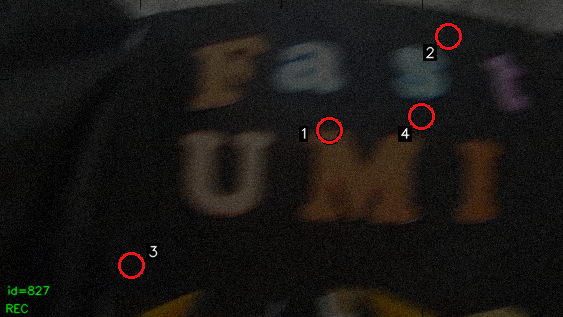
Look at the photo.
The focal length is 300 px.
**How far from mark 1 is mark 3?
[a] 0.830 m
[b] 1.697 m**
a

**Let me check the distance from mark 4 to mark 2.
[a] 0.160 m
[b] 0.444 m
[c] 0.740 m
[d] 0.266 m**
b

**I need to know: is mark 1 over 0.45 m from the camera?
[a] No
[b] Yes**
b

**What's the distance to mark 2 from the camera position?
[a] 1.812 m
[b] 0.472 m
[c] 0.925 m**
c

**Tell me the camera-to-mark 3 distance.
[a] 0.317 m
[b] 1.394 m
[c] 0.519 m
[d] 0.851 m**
d

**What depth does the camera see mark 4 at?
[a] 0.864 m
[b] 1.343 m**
a

